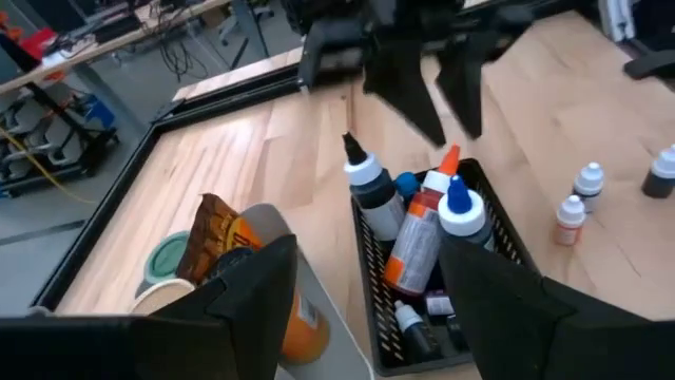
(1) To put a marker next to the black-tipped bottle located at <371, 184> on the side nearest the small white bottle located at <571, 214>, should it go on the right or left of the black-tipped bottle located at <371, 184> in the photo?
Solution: right
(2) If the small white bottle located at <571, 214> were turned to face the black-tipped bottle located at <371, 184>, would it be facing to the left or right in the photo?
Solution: left
